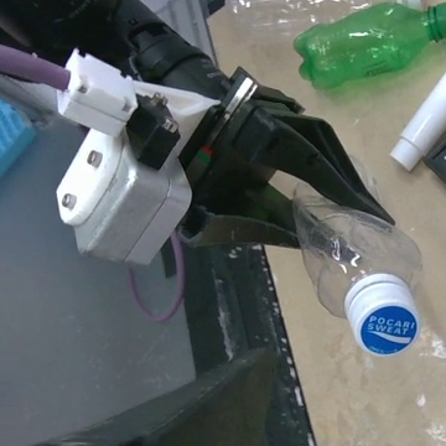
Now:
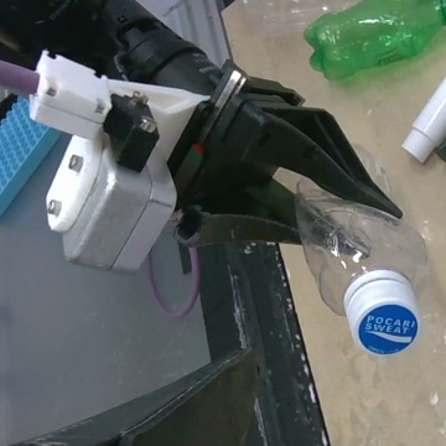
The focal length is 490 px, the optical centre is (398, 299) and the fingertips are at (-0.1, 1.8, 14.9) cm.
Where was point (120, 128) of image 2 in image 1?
[143, 126]
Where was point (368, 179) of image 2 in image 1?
[363, 186]
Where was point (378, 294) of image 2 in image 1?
[381, 295]
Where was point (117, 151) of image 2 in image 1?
[137, 149]
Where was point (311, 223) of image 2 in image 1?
[310, 228]
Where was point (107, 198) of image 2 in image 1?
[126, 194]
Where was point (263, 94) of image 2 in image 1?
[270, 102]
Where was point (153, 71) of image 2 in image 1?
[162, 73]
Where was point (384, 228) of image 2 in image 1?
[381, 234]
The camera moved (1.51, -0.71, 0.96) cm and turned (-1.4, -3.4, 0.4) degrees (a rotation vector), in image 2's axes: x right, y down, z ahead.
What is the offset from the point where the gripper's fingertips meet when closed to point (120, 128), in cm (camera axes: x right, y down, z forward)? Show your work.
In image 1: (143, 126)
Lens distortion: small
Corrected for the turn = (143, 126) rotated by (1.4, 3.4, -0.4) degrees = (176, 119)
Disparity in x = 176 - 120 = 56 px
Pixels from centre = 176 - 398 = -222 px
Depth = (focal length * move right - pixels from centre * move ahead) / disparity = (490 * 1.51 - (-222) * 0.96) / 56 = (739.9 - (-213.12)) / 56 = 953.02 / 56 = 17.0 cm
Right of the camera ≈ -9.8 cm
Down from the camera ≈ -6.1 cm
From the fingertips = (right, down, depth) - fingertips = (-9.8, -6.1, 17.0) - (-0.1, 1.8, 14.9) = (-9.7, -7.9, 2.1) cm
Would the fingertips close on that exact spot? no
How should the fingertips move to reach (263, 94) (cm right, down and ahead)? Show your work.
In image 1: (270, 102)
Lens distortion: small
Corrected for the turn = (270, 102) rotated by (1.4, 3.4, -0.4) degrees = (298, 92)
Disparity in x = 298 - 263 = 35 px
Pixels from centre = 298 - 398 = -100 px
Depth = (focal length * move right - pixels from centre * move ahead) / disparity = (490 * 1.51 - (-100) * 0.96) / 35 = (739.9 - (-96)) / 35 = 835.9 / 35 = 23.9 cm
Right of the camera ≈ -6.7 cm
Down from the camera ≈ -10.1 cm
From the fingertips = (right, down, depth) - fingertips = (-6.7, -10.1, 23.9) - (-0.1, 1.8, 14.9) = (-6.6, -11.9, 9.0) cm
Would the fingertips close on that exact spot? no
